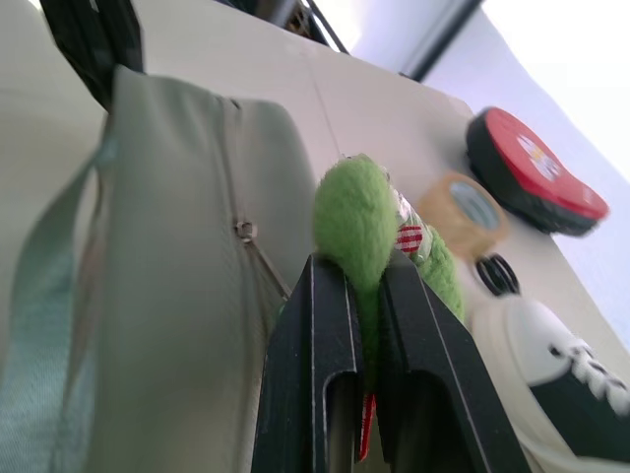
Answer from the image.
Checking: how far is point (373, 230) from the fuzzy lime-green plush keychain seen at (356, 230)? Roughly is fine. Say it as you would aloud. Answer: three millimetres
Checking: how far is point (367, 186) from point (540, 148)? Roughly is fine. Say it as you would aloud. Answer: six hundred sixty-four millimetres
Checking: how far is point (592, 305) from point (538, 437)? Roughly is fine. Say it as you would aloud. Answer: three hundred forty-eight millimetres
Checking: how far is point (428, 336) from point (397, 266)? Roughly is fine. Say it as you would aloud. Answer: seventeen millimetres
camera to point (367, 186) distance pls
Roughly is fine. Say it as you would aloud. Answer: eighty-one millimetres
Point (592, 305) or point (373, 230): which one is nearer the camera? Answer: point (373, 230)
Let me know the depth of point (538, 437). Roughly is fine. Say it as you would aloud. Answer: three hundred six millimetres
which is deeper point (540, 148) or the fuzzy lime-green plush keychain seen at (356, 230) Answer: point (540, 148)
